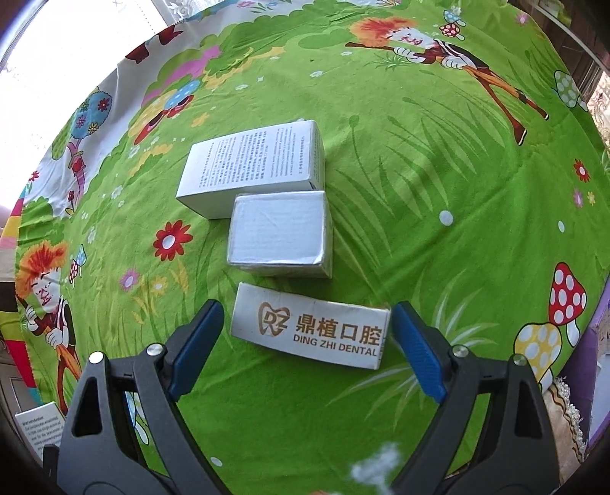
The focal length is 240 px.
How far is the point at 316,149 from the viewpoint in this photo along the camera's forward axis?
11.3 cm

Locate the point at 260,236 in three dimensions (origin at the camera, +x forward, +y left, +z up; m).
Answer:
(0.098, 0.021, 0.000)

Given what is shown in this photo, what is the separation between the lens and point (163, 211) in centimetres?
16.6

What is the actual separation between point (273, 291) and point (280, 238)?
0.108 feet

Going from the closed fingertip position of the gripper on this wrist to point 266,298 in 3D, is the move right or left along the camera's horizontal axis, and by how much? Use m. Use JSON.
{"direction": "left", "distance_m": 0.022}

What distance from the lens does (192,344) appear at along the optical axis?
2.97 inches

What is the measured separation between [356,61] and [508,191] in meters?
0.181

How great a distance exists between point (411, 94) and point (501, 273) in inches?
6.05

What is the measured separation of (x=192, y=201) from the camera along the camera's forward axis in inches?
4.92

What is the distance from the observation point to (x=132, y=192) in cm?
18.4

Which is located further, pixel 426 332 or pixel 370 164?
pixel 370 164

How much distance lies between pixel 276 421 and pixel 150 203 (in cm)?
19.6

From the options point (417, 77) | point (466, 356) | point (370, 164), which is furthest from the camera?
point (417, 77)

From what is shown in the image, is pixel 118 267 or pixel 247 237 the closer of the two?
pixel 247 237

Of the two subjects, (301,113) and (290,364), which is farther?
(301,113)

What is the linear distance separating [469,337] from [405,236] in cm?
7.3

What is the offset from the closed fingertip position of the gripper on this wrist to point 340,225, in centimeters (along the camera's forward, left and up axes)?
(0.5, -1.7, 4.3)

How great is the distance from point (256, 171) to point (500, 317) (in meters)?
0.164

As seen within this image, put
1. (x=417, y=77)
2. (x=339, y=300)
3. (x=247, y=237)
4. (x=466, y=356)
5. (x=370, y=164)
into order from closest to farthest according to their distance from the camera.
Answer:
(x=466, y=356)
(x=247, y=237)
(x=339, y=300)
(x=370, y=164)
(x=417, y=77)

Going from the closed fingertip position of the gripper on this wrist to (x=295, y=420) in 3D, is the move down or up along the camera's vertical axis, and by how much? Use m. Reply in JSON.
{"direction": "down", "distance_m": 0.071}

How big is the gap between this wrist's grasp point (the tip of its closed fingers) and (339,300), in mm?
17

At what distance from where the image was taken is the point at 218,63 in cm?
22.7

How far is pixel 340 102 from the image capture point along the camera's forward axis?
16.5 centimetres

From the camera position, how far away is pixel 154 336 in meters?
0.135

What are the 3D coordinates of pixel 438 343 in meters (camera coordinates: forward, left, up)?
(0.074, -0.050, -0.041)

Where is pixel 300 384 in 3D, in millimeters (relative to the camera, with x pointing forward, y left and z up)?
(112, 5, -83)

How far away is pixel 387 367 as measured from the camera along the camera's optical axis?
0.107 m
